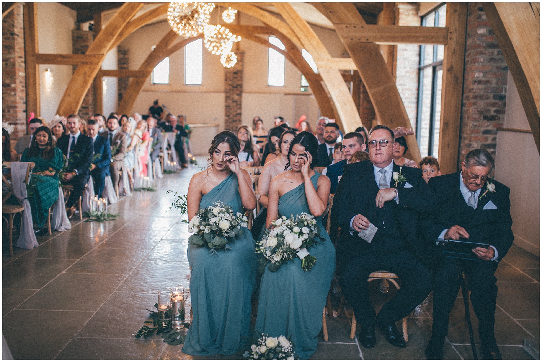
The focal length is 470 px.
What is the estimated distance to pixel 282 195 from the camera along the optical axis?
3.22 metres

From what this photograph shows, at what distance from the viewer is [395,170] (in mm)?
3311

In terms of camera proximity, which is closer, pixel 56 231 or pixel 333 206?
pixel 333 206

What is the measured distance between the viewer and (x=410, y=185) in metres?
3.22

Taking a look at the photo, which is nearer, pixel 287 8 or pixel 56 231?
pixel 56 231

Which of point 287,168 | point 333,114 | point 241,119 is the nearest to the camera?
point 287,168

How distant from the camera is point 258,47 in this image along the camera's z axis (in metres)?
18.7

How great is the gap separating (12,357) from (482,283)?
2.78 metres

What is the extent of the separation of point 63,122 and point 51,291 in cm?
516

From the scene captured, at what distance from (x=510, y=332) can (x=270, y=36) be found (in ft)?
56.1

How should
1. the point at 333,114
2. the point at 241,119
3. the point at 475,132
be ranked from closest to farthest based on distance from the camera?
the point at 475,132
the point at 333,114
the point at 241,119

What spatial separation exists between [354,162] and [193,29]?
5610mm

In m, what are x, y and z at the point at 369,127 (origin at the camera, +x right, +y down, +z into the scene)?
(2.53, -1.38, 12.08)

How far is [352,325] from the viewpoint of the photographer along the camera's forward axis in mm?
3143

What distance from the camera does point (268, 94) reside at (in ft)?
62.4

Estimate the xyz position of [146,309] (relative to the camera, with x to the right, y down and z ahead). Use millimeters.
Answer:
(-945, 977, 3551)

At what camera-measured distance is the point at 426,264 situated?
3174mm

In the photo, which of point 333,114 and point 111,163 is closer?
point 111,163

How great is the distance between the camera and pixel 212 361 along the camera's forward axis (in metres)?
2.80

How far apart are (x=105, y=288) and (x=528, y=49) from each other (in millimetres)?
3615

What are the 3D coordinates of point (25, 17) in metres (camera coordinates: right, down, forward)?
(-5.34, -3.56, 10.16)

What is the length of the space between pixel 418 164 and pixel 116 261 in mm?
3167

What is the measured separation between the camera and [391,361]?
2.81 metres
